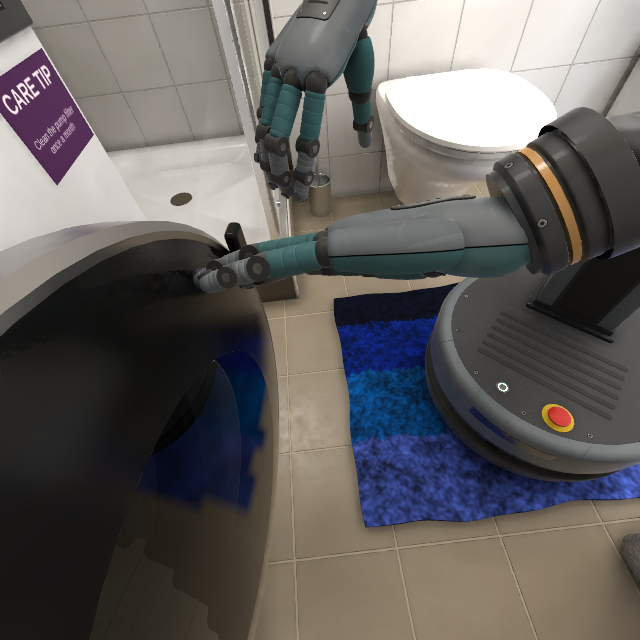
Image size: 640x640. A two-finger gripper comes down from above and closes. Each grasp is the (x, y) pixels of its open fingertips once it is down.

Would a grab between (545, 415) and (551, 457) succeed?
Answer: No

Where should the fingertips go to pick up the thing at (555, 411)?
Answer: [[550, 401], [565, 433]]

